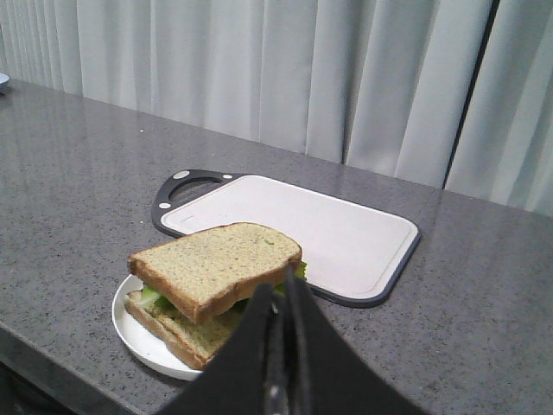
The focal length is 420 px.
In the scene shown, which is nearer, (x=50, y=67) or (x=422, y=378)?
(x=422, y=378)

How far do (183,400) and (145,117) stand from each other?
3.467 feet

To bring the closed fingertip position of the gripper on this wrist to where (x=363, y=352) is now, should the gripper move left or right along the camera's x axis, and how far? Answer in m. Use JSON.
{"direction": "right", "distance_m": 0.078}

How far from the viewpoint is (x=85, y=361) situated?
0.348 m

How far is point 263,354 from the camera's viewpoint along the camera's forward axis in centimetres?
7.8

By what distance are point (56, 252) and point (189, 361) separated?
240mm

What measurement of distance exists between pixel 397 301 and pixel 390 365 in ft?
0.318

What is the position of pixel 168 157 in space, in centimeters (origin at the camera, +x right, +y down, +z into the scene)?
(-20.0, -7.5, 80.3)

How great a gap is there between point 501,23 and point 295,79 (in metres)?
0.361

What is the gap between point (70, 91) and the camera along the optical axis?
1.198 m

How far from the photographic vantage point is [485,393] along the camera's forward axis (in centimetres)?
35.4

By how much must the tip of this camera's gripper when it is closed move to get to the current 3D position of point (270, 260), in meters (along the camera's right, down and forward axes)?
(-0.006, 0.025, 0.267)

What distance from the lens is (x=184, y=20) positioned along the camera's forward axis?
93.4 centimetres

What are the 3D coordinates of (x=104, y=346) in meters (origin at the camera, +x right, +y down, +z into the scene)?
(-0.143, 0.126, 0.364)

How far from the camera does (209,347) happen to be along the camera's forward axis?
0.344m

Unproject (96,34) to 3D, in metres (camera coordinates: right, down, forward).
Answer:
(-0.446, -0.410, 1.078)

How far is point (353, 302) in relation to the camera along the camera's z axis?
43.8 cm

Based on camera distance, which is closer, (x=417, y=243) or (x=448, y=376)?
(x=448, y=376)

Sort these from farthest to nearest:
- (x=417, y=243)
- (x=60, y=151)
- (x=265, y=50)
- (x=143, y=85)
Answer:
(x=143, y=85)
(x=265, y=50)
(x=60, y=151)
(x=417, y=243)

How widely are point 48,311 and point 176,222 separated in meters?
0.196

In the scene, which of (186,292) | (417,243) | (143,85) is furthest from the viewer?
(143,85)

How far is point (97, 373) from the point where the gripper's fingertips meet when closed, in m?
0.284

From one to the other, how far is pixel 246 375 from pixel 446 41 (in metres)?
0.746

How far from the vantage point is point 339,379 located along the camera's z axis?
0.070m

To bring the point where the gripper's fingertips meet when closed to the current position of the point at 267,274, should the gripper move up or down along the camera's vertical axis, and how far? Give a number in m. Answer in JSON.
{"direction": "down", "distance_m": 0.034}

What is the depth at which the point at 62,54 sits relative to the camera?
116.4 centimetres

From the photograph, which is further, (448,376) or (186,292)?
(448,376)
